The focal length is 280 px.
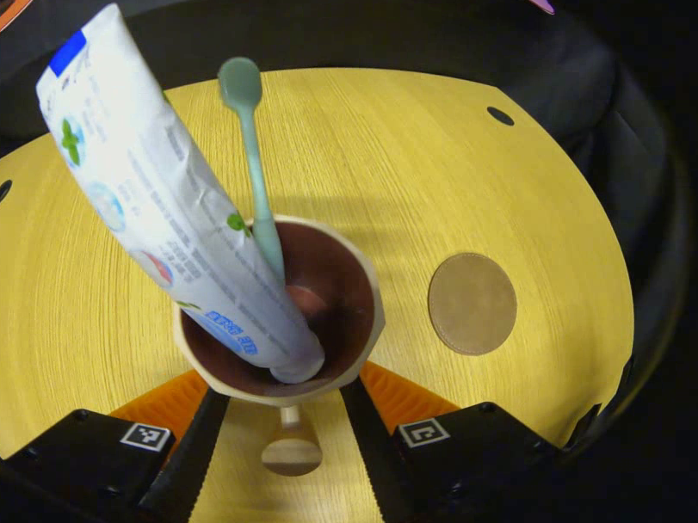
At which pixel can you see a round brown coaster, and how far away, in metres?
(472, 303), 0.205 metres

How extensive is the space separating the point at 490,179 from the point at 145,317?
0.365 meters

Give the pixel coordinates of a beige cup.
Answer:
[378,323]

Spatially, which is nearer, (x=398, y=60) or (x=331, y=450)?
(x=331, y=450)

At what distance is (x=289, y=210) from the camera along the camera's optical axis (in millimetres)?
212

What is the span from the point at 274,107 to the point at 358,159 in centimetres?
13.0

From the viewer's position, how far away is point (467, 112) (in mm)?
334

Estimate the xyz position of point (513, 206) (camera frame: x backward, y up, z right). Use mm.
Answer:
(-261, 64, 186)

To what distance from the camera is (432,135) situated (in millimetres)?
286

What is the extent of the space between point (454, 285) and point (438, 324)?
0.125 feet

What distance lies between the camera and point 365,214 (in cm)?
22.1

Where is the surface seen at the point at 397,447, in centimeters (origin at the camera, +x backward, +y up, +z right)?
(-6.6, -6.5, 1.9)

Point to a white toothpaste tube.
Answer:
(161, 193)

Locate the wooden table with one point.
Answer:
[40, 296]

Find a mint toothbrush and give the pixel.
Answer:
(256, 184)

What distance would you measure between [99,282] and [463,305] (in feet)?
0.986

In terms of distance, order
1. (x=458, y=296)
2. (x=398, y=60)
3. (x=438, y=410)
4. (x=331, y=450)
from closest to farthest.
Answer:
(x=438, y=410) < (x=331, y=450) < (x=458, y=296) < (x=398, y=60)

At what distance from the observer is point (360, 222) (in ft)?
0.713

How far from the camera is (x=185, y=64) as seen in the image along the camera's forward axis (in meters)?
0.231

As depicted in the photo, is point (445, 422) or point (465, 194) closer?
point (445, 422)

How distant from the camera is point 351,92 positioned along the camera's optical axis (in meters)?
0.296

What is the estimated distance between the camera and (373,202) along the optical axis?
0.746 feet
